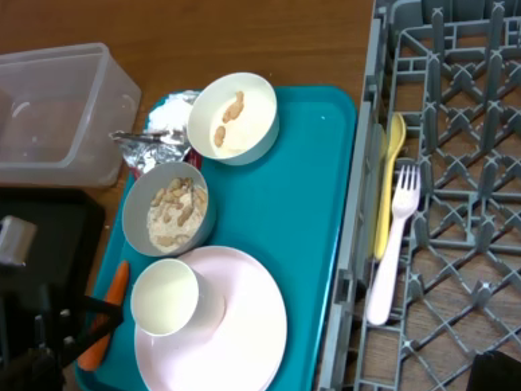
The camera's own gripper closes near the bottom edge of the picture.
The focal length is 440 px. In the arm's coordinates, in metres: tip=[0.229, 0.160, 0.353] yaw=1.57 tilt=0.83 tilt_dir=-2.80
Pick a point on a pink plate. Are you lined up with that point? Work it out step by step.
Pink plate: pixel (207, 378)
Where the gripper would land, going straight down: (394, 370)
Gap right in the picture ≈ -0.200 m
Gap up in the picture ≈ -0.011 m
Picture right, in the arm's axes = (cos(yaw), sin(yaw)) = (cos(1.57), sin(1.57)) = (0.001, 1.000)
Picture up, in the arm's axes = (-sin(yaw), cos(yaw)) = (-1.000, 0.001)
Move = gap right × picture right + gap up × picture up = -0.200 × (0.001, 1.000) + (-0.011) × (-1.000, 0.001) = (0.011, -0.200) m
Goal = tip + move = (0.229, 0.160) + (0.011, -0.200) = (0.240, -0.040) m
Distance to move = √(0.011² + (-0.200)²) = 0.200 m
Lined up (within 0.02 m)? 0.200 ≥ 0.02, so no
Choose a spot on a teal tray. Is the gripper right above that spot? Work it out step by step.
Teal tray: pixel (282, 194)
Where the gripper would land, going straight down: (394, 370)
Gap right in the picture ≈ -0.114 m
Gap up in the picture ≈ 0.196 m
Picture right, in the arm's axes = (cos(yaw), sin(yaw)) = (cos(1.57), sin(1.57)) = (0.001, 1.000)
Picture up, in the arm's axes = (-sin(yaw), cos(yaw)) = (-1.000, 0.001)
Move = gap right × picture right + gap up × picture up = -0.114 × (0.001, 1.000) + 0.196 × (-1.000, 0.001) = (-0.196, -0.114) m
Goal = tip + move = (0.229, 0.160) + (-0.196, -0.114) = (0.033, 0.046) m
Distance to move = √((-0.196)² + (-0.114)²) = 0.227 m
Lined up (within 0.02 m)? 0.227 ≥ 0.02, so no
